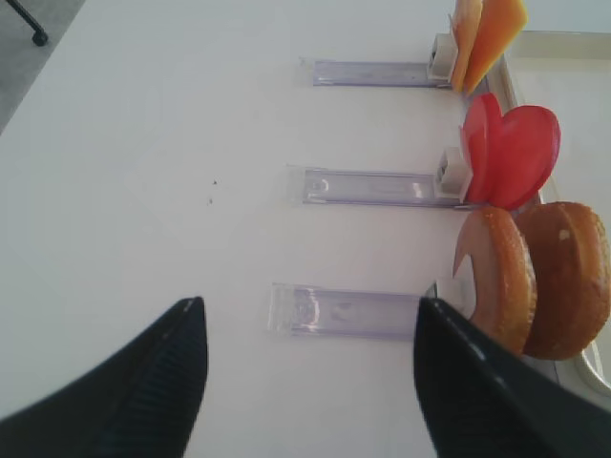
Check: the bun halves near (496, 278) lies to the left of the end effector? Yes or no? Answer: No
In the direction the gripper is pointing, how far off is the bun halves near (496, 278)? Tell me briefly. Answer: I'd say 11.0 cm.
